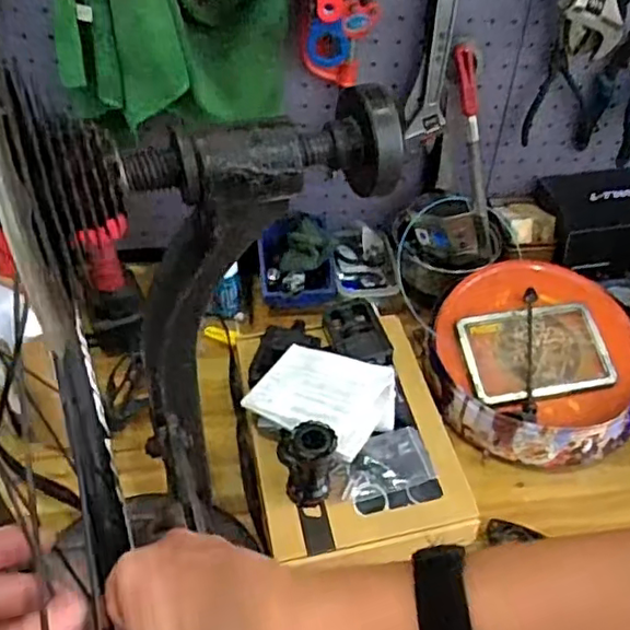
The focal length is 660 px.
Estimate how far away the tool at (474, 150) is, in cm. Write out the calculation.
Edges: (462, 42), (491, 253)
Real size across the line of sight ≈ 28.5 cm
Size in the image = √((491 − 462)² + (253 − 42)²) = 213 px
Depth = focal length × real size ÷ size in the image = 660 × 28.5 ÷ 213 = 88.3 cm
